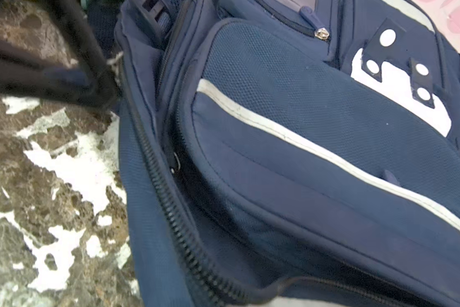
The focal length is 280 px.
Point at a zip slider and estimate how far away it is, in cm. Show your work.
Pixel: (307, 13)
Endpoints: (303, 6), (326, 40)
Span in pixels = √((326 − 303)² + (40 − 6)²) = 41 px
Actual span ≈ 3.6 cm
Distance = focal length × actual span / span in pixels = 280 × 3.6 / 41 = 24.6 cm
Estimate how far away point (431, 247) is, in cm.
16.8
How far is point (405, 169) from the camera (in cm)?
19.3
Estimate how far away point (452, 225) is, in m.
0.183
